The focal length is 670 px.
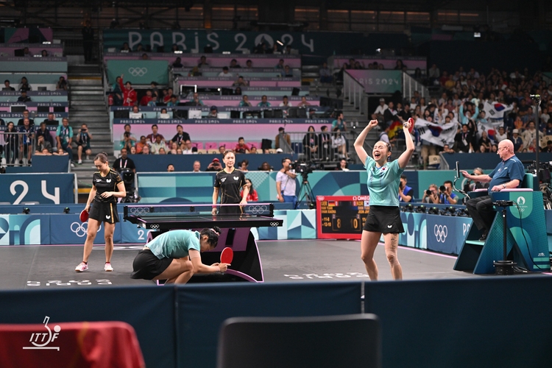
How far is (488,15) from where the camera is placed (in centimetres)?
3784

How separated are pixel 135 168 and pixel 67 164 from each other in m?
2.01

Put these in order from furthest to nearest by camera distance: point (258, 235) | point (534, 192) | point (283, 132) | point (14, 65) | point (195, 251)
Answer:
point (14, 65) > point (283, 132) > point (258, 235) > point (534, 192) > point (195, 251)

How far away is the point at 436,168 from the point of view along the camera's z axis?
21797 millimetres

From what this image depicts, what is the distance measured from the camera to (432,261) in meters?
12.4

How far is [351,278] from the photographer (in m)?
10.3

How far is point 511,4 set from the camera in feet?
128

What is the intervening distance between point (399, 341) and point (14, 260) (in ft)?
32.6

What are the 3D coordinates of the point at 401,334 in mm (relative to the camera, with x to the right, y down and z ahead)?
(885, 1061, 4707)

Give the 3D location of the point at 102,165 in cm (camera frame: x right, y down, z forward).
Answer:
(-276, -30, 1062)

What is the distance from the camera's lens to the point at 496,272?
1023 cm

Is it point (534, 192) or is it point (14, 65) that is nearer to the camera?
point (534, 192)

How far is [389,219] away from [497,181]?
10.8 ft

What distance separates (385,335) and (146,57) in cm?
2384

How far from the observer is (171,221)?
8.43m

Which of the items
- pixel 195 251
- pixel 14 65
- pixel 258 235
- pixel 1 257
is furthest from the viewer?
pixel 14 65

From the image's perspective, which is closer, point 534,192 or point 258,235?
point 534,192

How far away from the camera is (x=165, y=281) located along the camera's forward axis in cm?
898

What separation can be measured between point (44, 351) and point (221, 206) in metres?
7.35

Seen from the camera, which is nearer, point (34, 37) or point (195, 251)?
point (195, 251)

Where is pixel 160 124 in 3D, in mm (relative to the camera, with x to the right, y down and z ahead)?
(-3703, -1916, 21328)

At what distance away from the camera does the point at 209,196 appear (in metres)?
18.7

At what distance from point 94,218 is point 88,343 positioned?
7.62 meters
